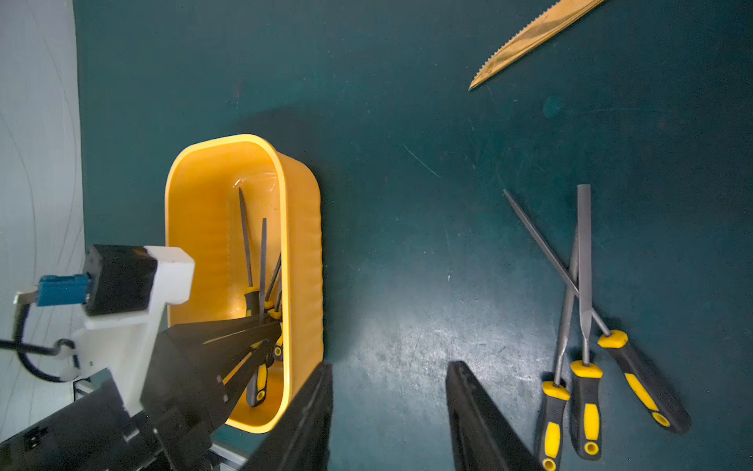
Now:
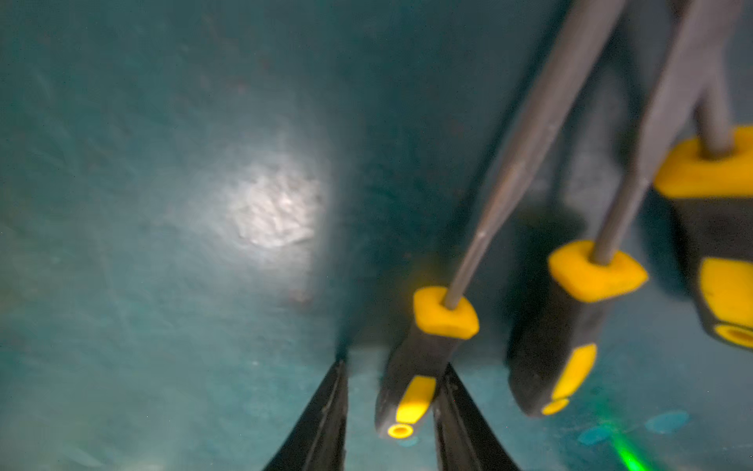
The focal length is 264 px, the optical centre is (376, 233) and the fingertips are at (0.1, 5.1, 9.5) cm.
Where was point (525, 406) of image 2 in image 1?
[575, 446]
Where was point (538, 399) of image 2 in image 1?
[580, 439]
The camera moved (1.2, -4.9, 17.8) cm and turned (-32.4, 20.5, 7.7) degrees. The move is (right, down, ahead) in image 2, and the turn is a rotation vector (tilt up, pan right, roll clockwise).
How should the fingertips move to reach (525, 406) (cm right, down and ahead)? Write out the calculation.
Match in image 1: (575, 446)
Lens distortion: small
With the camera's turn undone = (575, 446) rotated by (32.4, -20.5, -7.7) degrees = (441, 235)
Shift in y = 235 - 406 = -171 px
Pixels from centre = 235 - 233 = 2 px
Depth = (focal length * move down - pixels from centre * move ahead) / shift = (264 * (-4.9) - 2 * 17.8) / (-171) = (-1293.6 - 35.6) / (-171) = -1329.2 / (-171) = 7.8 cm
Right of the camera: about 4.4 cm
Down from the camera: about 4.7 cm
Offset = (right, down, depth) - fingertips = (4.4, 4.7, 7.8) - (0.1, 5.1, 9.5) = (4.3, -0.4, -1.7) cm
Between the fingers? maybe
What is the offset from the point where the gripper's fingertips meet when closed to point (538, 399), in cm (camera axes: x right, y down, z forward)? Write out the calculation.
Match in image 1: (580, 439)
Lens distortion: small, but non-square pixels can throw off triangulation
Estimated depth: about 7.8 cm
Right of the camera: about 4.8 cm
Down from the camera: about 4.6 cm
Offset = (right, down, depth) - fingertips = (4.8, 4.6, 7.8) - (0.1, 5.1, 9.5) = (4.7, -0.5, -1.7) cm
Between the fingers? maybe
